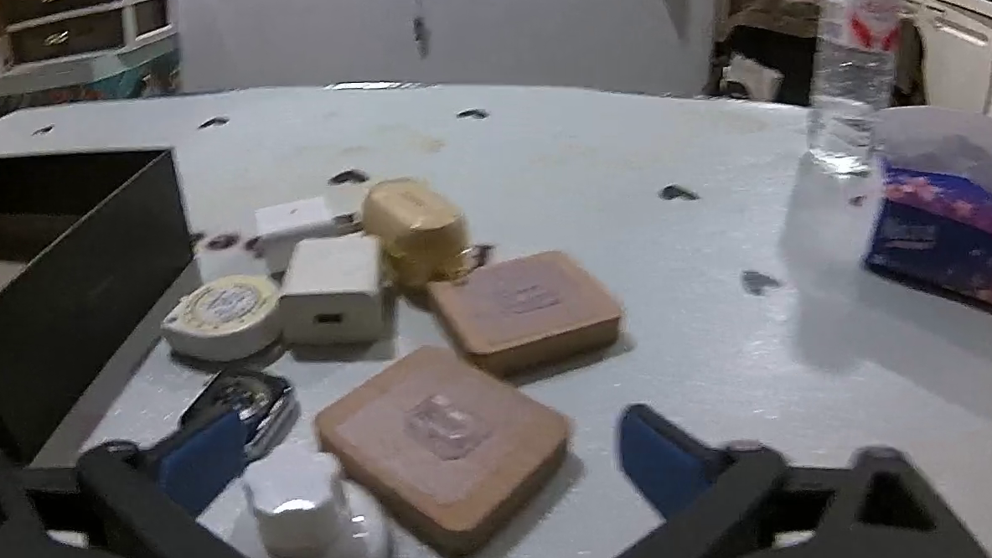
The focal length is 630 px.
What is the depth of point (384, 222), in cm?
31.2
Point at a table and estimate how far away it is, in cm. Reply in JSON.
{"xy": [590, 152], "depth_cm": 47.9}
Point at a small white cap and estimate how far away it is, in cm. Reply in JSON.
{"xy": [307, 521], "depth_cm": 15.9}
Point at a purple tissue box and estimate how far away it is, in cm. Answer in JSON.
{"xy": [952, 238], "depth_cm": 26.7}
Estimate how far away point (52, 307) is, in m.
0.226
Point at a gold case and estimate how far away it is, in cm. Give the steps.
Location: (415, 228)
Edge pixels: (382, 251), (455, 206)
Apparent size = √((455 − 382)² + (251 − 206)²) = 86 px
Actual size ≈ 4.3 cm
Distance = focal length × actual size ÷ apparent size = 630 × 4.3 ÷ 86 = 31.5 cm
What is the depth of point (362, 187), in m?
0.433
